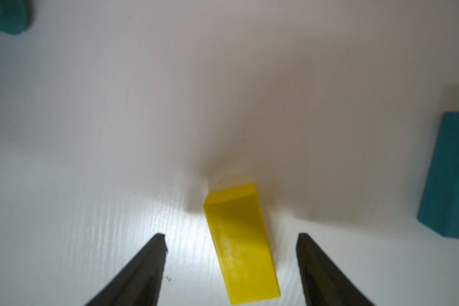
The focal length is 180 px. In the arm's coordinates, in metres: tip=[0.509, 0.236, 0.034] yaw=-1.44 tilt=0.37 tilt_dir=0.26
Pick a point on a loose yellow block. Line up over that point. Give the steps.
Loose yellow block: pixel (240, 241)
Going straight down, the gripper lands at: (229, 241)
Gap right in the picture ~ 0.006 m
Gap up in the picture ~ 0.000 m
Picture right, in the arm's axes = (cos(yaw), sin(yaw)) = (cos(-1.44), sin(-1.44)) = (0.130, -0.991)
Picture up, in the arm's axes = (-sin(yaw), cos(yaw)) = (0.991, 0.130)
Move = gap right * picture right + gap up * picture up = 0.006 * (0.130, -0.991) + 0.000 * (0.991, 0.130) = (0.001, -0.006) m
Goal = tip + move = (0.509, 0.236) + (0.001, -0.006) = (0.510, 0.230) m
Length of the move = sqrt(0.001**2 + (-0.006)**2) = 0.006 m
Lined up already (within 0.02 m)? 0.006 < 0.02, so yes
